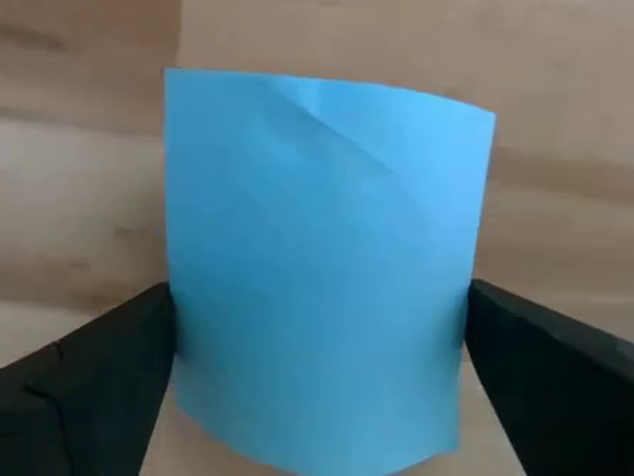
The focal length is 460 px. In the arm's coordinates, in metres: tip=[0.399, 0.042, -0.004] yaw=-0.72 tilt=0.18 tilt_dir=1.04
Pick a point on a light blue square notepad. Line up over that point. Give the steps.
Light blue square notepad: pixel (327, 169)
Spot straight below the gripper: (326, 301)
Gap right in the picture ≈ -0.002 m
Gap up in the picture ≈ 0.033 m
Picture right, in the arm's axes = (cos(yaw), sin(yaw)) = (cos(-0.72), sin(-0.72)) = (0.752, -0.659)
Picture up, in the arm's axes = (-sin(yaw), cos(yaw)) = (0.659, 0.752)
Move = gap right × picture right + gap up × picture up = -0.002 × (0.752, -0.659) + 0.033 × (0.659, 0.752) = (0.020, 0.026) m
Target = tip + move = (0.399, 0.042) + (0.020, 0.026) = (0.419, 0.068) m
Length of the move = √(0.020² + 0.026²) = 0.033 m
Lined up before moving (within 0.02 m)? 0.033 ≥ 0.02, so no
